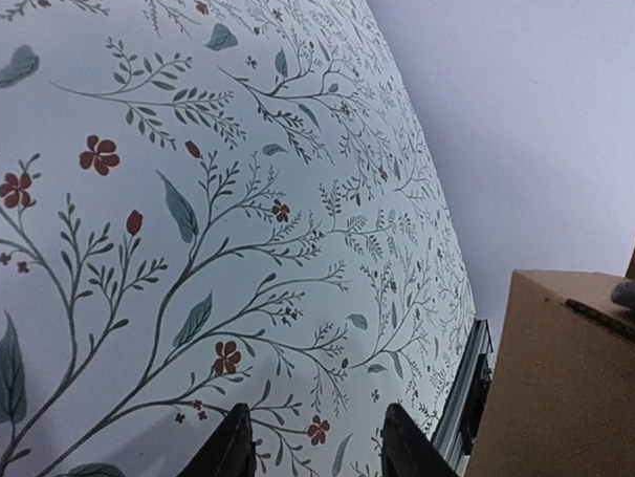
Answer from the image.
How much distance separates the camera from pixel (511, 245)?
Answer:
Around 0.579 metres
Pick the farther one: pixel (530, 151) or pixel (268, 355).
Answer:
Pixel (530, 151)
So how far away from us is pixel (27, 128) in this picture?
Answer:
Around 0.090 metres
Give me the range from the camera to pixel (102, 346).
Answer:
Around 0.099 metres
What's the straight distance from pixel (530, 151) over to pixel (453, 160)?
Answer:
Around 0.145 metres
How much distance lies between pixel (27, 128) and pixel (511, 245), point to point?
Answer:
Around 0.666 metres
